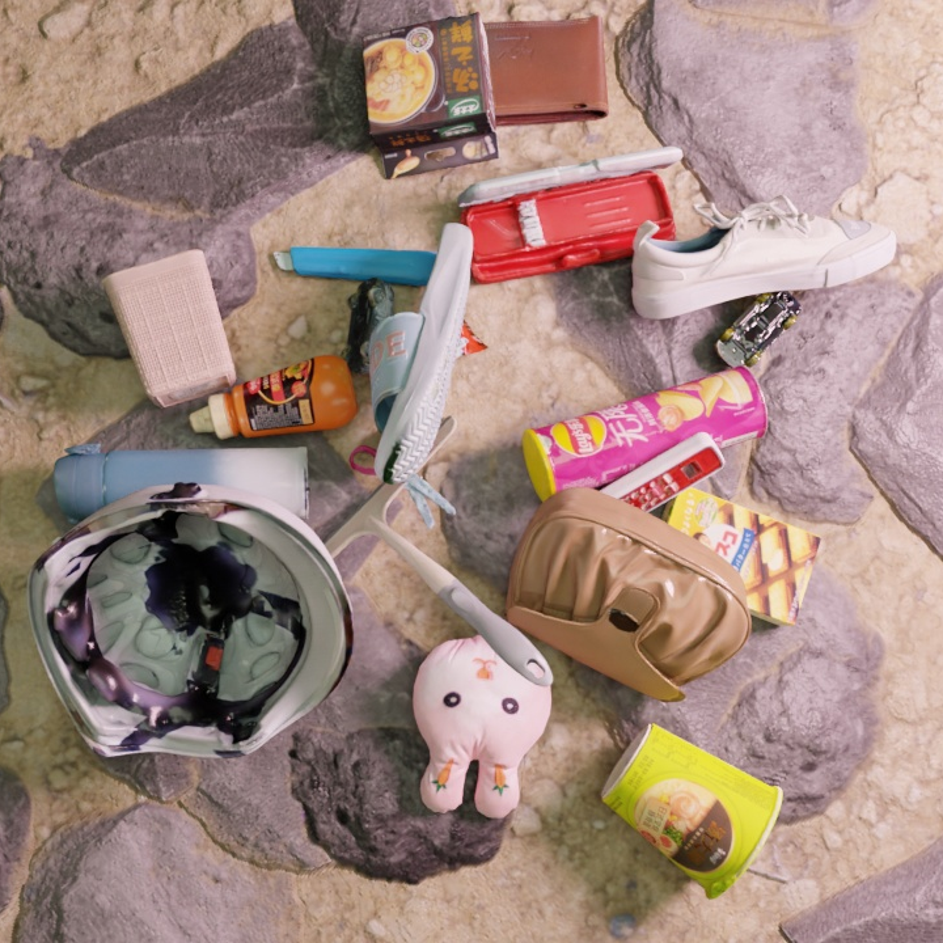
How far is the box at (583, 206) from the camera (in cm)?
109.4
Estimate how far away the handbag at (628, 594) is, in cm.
103.3
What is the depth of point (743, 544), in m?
1.08
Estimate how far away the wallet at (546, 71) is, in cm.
114.9
